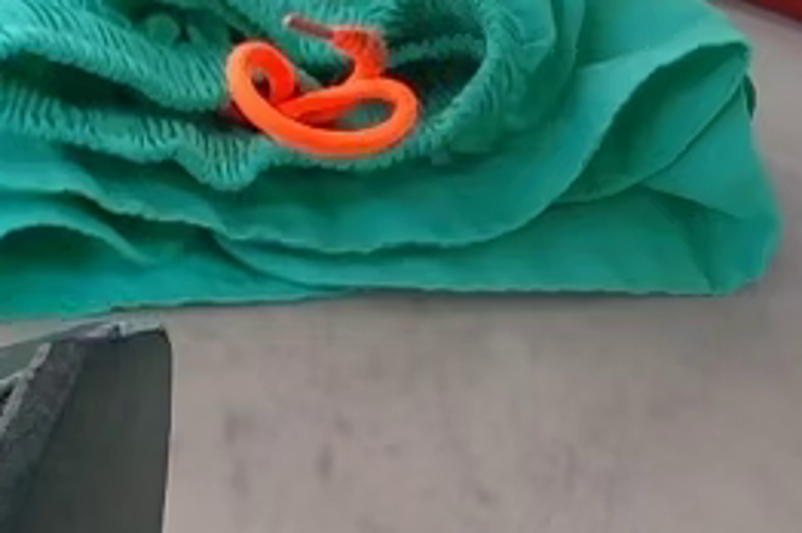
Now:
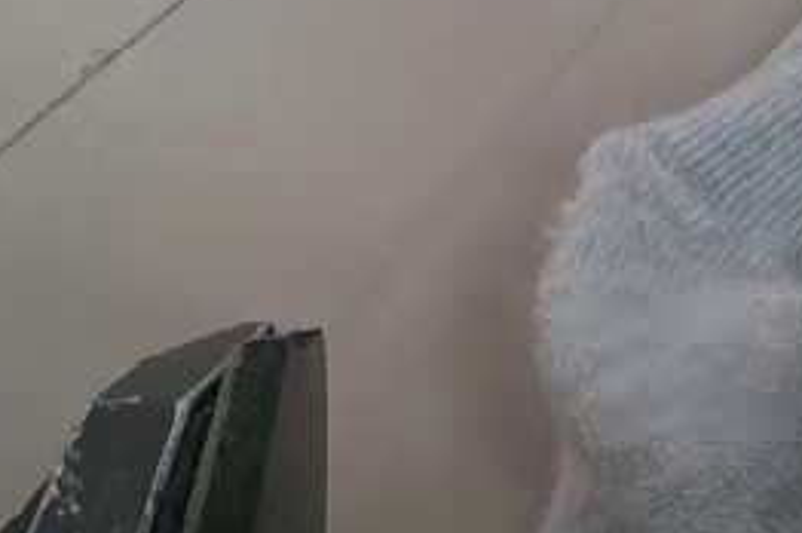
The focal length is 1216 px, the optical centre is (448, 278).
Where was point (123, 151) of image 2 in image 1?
out of view
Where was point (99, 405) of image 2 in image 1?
on the gripper
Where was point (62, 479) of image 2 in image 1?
on the gripper
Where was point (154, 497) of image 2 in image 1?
on the gripper
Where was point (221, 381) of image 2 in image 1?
on the gripper
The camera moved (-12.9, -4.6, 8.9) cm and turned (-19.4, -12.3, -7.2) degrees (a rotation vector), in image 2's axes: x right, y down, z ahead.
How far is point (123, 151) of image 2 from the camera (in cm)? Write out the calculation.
Match in image 1: out of view, so can't triangulate
Depth ≈ 13.0 cm
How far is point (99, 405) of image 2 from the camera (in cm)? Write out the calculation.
Match in image 1: it moves with the camera, so can't triangulate
Depth ≈ 7.4 cm
